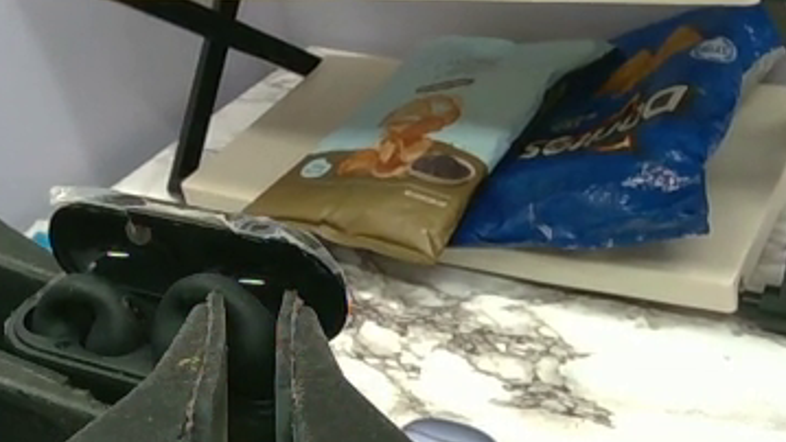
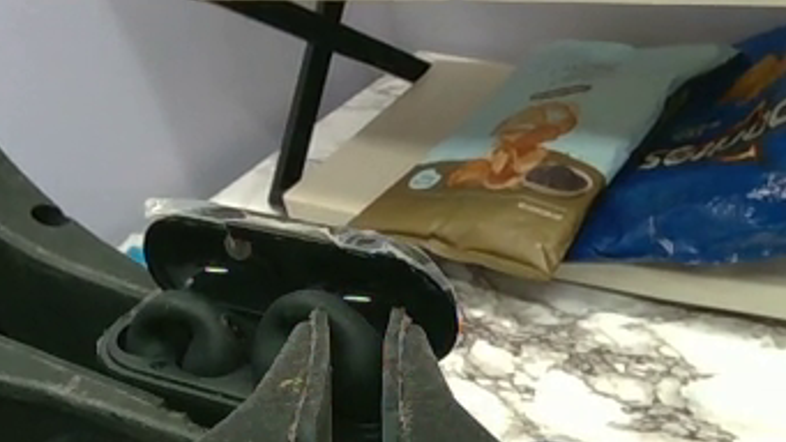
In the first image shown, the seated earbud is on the left.
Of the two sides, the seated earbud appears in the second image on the left.
